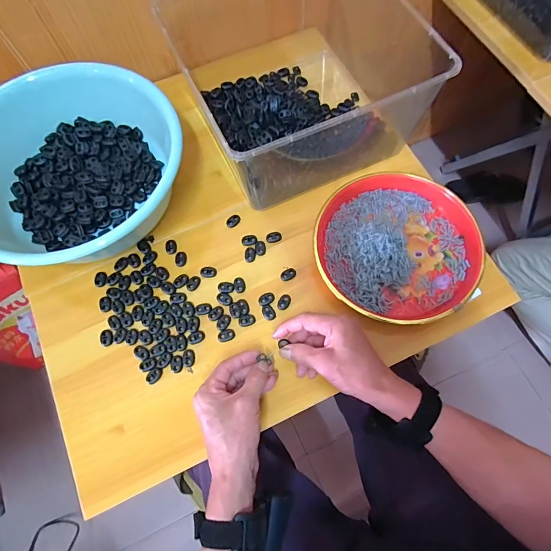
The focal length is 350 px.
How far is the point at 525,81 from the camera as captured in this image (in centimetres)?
58.8

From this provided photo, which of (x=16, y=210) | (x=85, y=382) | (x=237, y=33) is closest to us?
(x=85, y=382)

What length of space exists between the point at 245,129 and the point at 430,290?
351 millimetres

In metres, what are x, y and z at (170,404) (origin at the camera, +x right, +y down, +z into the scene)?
(-0.126, 0.157, 0.417)

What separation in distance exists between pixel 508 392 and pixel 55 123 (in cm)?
107.9

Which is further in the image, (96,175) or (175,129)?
(96,175)

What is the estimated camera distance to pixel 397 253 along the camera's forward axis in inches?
18.63

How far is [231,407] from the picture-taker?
1.158ft

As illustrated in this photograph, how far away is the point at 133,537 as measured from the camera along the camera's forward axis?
74.5 centimetres

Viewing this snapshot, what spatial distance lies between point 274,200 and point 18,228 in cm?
34.8

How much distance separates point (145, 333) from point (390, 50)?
684mm

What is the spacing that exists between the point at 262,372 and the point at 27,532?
82.7 cm

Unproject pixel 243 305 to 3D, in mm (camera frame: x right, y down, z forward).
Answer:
(-42, 42, 466)

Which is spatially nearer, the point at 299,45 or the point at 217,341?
the point at 217,341

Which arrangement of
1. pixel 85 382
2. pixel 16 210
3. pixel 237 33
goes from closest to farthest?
pixel 85 382 < pixel 16 210 < pixel 237 33

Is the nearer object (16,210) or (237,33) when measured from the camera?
(16,210)

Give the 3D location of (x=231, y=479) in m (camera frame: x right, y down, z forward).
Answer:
(-0.041, 0.192, 0.316)

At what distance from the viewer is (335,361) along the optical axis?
1.206ft

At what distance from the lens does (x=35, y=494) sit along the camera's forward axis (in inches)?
32.47

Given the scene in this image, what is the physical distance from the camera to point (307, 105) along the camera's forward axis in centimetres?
57.5

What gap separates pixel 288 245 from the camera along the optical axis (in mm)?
498

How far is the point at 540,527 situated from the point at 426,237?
0.342 m

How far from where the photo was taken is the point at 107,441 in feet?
1.315
